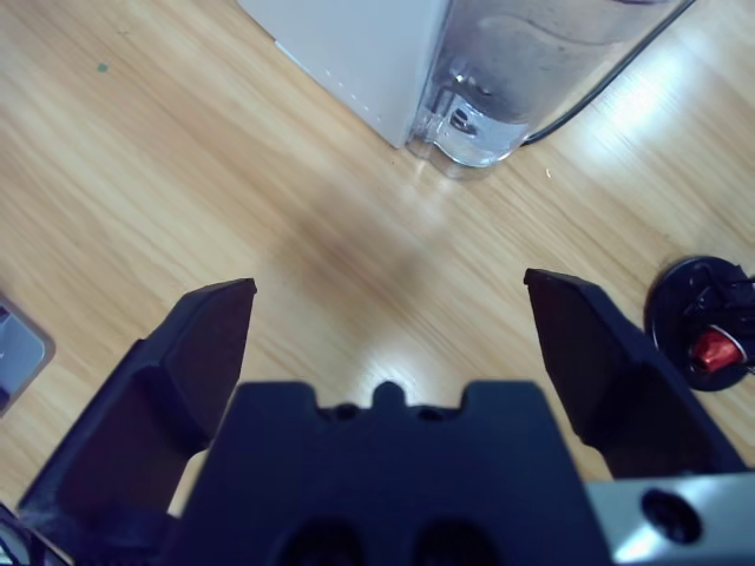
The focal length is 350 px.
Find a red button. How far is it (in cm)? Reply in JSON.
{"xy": [706, 341], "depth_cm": 25.3}
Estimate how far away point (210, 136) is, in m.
0.259
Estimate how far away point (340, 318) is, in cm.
25.9
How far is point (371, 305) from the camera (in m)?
0.262
